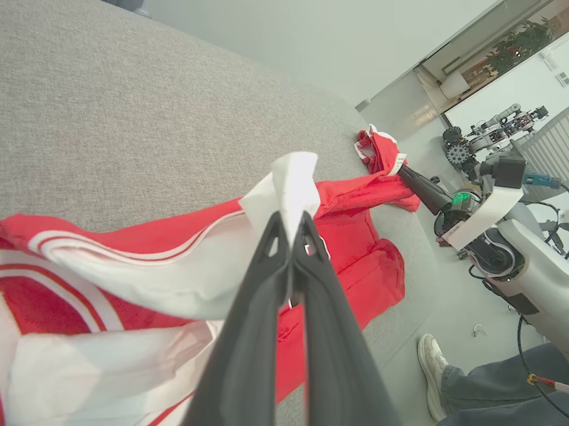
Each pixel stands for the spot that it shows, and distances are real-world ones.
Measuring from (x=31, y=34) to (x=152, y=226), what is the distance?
17.3cm

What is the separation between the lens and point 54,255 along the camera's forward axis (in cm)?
13.9

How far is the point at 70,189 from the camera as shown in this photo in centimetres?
17.8

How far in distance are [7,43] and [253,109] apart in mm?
229

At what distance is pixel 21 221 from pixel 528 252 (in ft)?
1.405

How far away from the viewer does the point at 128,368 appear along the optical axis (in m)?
0.157

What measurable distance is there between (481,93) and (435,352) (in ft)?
10.409

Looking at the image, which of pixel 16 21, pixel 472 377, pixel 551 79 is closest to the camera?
pixel 16 21

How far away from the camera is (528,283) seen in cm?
31.2

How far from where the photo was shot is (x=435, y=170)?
7.438ft

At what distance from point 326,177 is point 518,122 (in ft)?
9.786

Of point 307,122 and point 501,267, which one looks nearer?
point 501,267

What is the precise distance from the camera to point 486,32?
3.386 m

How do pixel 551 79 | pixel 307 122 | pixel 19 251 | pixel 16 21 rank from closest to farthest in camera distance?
pixel 19 251 → pixel 16 21 → pixel 307 122 → pixel 551 79

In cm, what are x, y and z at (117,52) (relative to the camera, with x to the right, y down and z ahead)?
(-14.8, -14.3, 24.7)

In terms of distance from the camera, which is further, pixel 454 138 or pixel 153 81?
pixel 454 138

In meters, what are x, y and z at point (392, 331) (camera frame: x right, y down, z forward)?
(0.143, 0.158, 0.388)

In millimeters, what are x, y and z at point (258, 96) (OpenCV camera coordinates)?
(-34, -153, 374)

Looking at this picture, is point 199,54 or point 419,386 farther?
point 419,386

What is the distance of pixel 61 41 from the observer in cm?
21.4

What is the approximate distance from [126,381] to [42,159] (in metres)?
0.142

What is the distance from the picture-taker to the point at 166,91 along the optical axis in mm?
266

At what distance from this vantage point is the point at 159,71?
0.271 metres
